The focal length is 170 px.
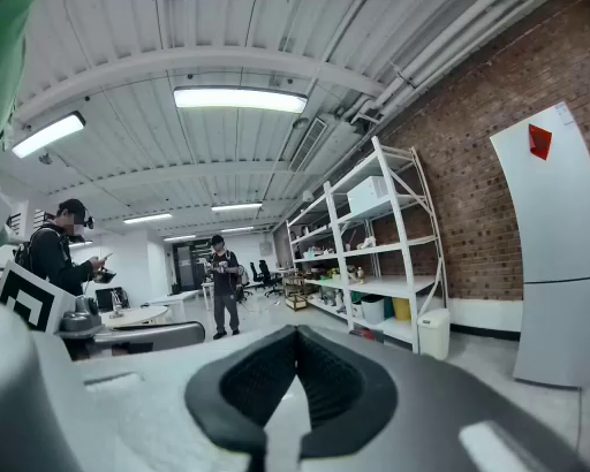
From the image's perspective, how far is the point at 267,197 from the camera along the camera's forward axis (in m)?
4.919

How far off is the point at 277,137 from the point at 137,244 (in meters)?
5.124

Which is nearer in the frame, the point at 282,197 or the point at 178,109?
the point at 178,109

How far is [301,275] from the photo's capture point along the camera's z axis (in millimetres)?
3763

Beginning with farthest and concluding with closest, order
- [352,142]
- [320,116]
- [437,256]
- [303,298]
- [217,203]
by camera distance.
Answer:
[217,203], [303,298], [352,142], [320,116], [437,256]

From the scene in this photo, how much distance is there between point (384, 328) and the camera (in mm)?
1515

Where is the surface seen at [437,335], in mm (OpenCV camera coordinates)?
(1057, 735, 957)

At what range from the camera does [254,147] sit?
8.639ft

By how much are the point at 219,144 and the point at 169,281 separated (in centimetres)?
471.9

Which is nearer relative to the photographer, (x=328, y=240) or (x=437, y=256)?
(x=437, y=256)

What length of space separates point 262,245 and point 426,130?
542.0 centimetres

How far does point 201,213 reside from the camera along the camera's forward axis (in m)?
4.736

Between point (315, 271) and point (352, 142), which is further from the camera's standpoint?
point (315, 271)

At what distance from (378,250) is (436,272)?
30.91 inches

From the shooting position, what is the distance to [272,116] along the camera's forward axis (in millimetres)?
2036

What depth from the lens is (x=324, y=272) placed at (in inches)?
121.71

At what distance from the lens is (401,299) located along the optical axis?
1553 millimetres

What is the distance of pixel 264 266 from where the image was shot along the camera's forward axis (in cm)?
535.3

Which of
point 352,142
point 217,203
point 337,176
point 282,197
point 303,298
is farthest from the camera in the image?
point 282,197

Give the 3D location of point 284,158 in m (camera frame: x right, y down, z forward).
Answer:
(-0.207, -1.457, 3.106)

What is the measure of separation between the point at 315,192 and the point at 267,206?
1.781 m

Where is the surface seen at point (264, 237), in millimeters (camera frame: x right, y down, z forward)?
(-1074, 60, 6056)

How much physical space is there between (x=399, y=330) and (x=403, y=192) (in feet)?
5.028
